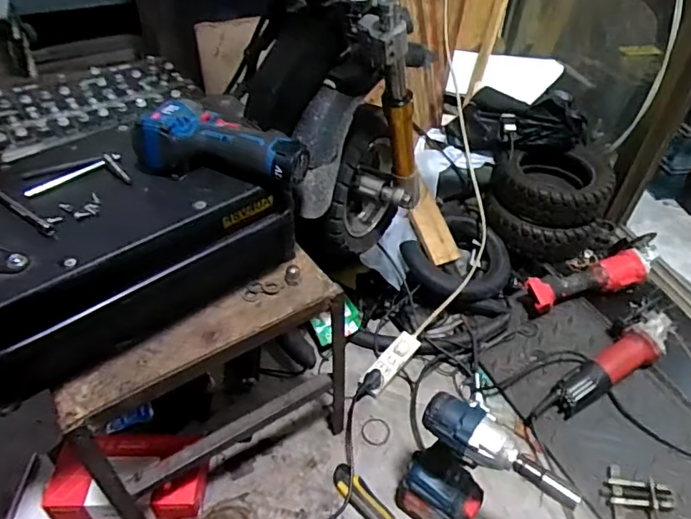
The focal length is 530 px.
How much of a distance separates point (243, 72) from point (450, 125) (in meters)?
0.637

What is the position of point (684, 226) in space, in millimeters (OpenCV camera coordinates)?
(851, -83, 1320)

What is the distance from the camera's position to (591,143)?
1255 mm

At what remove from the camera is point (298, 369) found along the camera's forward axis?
1047 millimetres

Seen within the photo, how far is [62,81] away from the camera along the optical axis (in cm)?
88.8

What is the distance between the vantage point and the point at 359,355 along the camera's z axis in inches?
42.96

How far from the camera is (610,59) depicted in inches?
51.25

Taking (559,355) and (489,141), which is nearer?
(559,355)

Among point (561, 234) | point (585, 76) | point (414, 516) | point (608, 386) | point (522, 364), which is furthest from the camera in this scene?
point (585, 76)

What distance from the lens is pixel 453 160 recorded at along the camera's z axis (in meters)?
1.254

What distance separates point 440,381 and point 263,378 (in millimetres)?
345

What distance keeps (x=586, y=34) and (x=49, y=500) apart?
145.2 centimetres

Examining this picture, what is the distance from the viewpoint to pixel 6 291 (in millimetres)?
500

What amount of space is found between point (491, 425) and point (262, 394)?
1.609ft

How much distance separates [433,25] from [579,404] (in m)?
0.934

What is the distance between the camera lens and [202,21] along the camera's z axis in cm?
114.0

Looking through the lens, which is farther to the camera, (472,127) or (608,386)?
(472,127)

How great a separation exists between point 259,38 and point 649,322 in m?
0.846

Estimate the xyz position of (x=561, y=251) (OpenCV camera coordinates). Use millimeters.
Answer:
(483, -18, 1186)

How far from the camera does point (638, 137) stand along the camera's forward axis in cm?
117.1

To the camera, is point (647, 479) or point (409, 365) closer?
point (647, 479)

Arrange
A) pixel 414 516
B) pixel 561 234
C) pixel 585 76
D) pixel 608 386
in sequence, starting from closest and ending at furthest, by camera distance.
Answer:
pixel 414 516, pixel 608 386, pixel 561 234, pixel 585 76

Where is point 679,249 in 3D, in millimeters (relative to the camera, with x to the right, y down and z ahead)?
(791, -23, 1245)
